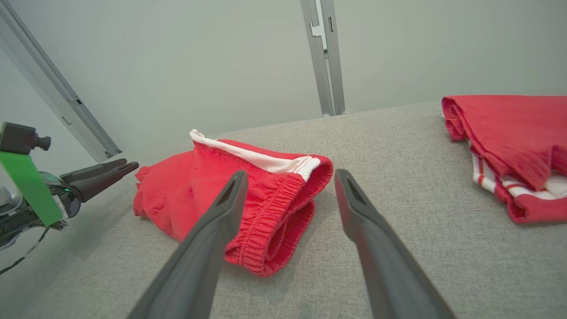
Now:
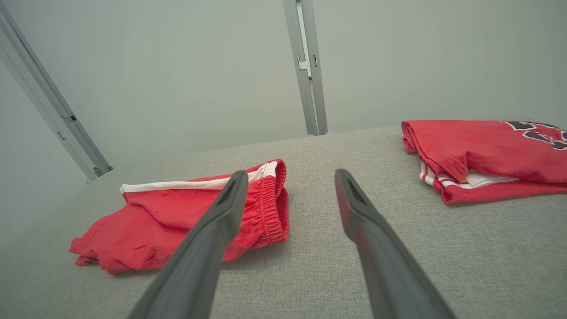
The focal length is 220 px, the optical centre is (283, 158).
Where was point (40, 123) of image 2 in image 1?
[44, 108]
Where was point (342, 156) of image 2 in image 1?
[361, 144]
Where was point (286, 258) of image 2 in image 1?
[280, 293]
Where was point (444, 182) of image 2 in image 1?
[512, 189]
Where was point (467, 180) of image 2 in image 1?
[545, 187]
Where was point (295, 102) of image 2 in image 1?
[307, 76]
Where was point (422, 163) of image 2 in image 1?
[474, 156]
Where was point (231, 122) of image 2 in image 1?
[238, 102]
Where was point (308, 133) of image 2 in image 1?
[323, 112]
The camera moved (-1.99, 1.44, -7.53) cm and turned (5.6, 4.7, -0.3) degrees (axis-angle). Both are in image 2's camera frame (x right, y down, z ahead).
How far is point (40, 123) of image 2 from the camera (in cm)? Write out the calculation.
Same point in image 1: (44, 108)
Lens distortion: too large to triangulate
Estimated depth ≈ 74.3 cm
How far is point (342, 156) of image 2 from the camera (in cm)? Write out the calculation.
Same point in image 1: (361, 144)
Lens distortion: small
Without the rotation = (361, 144) rotated by (-5.6, -4.7, 0.3) degrees = (341, 166)
Parallax in y = 166 - 156 = 10 px
Pixels from centre = 166 - 158 = 8 px
Depth = (focal length × move down - pixels from centre × move ahead) / parallax = (220 × 1.44 - 8 × (-7.53)) / 10 = (316.8 - (-60.24)) / 10 = 377.04 / 10 = 37.7 cm
